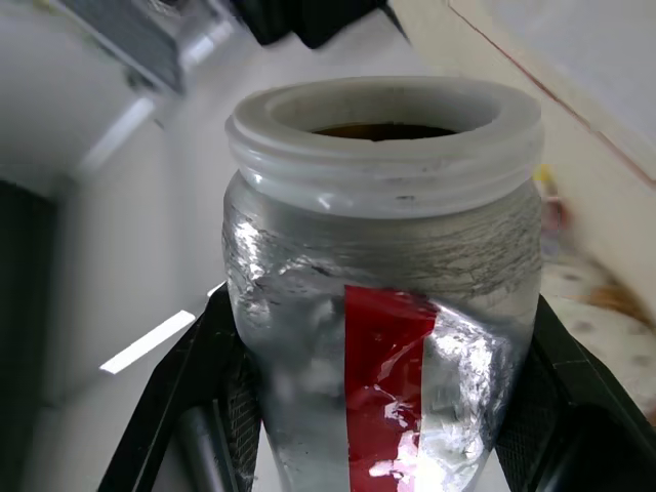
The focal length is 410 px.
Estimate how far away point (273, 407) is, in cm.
7.0
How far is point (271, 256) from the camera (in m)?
0.057
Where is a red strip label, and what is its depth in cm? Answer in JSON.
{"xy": [387, 322], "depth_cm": 5.4}
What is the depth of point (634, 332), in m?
0.277
